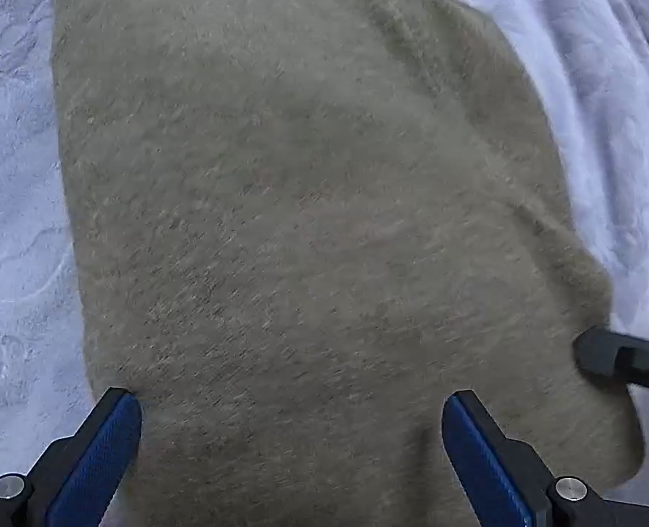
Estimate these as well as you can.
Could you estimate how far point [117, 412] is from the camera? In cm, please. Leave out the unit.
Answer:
9.3
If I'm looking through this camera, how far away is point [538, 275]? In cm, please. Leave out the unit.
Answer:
17.1
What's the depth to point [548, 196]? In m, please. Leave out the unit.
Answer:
0.196
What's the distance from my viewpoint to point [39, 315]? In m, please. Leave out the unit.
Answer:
0.128
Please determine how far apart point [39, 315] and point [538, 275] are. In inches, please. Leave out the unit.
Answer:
7.4
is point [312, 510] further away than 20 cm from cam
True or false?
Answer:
false
